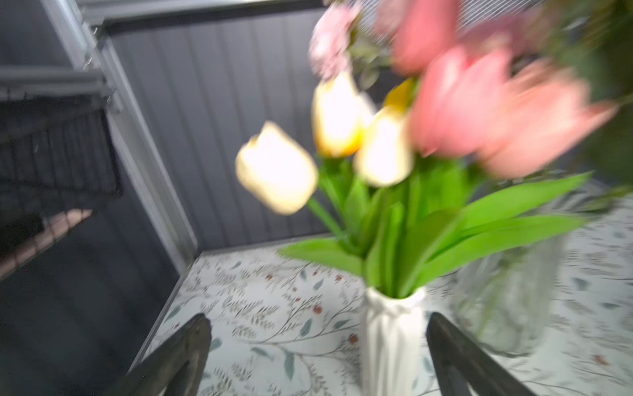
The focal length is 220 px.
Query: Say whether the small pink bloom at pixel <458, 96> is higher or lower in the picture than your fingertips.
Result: In the picture, the small pink bloom at pixel <458, 96> appears higher than the fingertips.
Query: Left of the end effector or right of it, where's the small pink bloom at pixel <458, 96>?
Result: Looks like right.
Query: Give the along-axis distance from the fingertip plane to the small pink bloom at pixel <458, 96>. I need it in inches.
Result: 1.7 inches.
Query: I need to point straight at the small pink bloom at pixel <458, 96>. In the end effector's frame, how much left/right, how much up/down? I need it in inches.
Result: Shift 2.5 inches to the right and 3.2 inches up.
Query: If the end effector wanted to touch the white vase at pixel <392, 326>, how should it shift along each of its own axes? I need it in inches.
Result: Measured from the fingertips in the end effector's frame, the white vase at pixel <392, 326> lies 2.5 inches to the right, 3.4 inches down and 2.3 inches forward.
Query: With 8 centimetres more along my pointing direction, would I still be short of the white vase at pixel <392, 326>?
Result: no
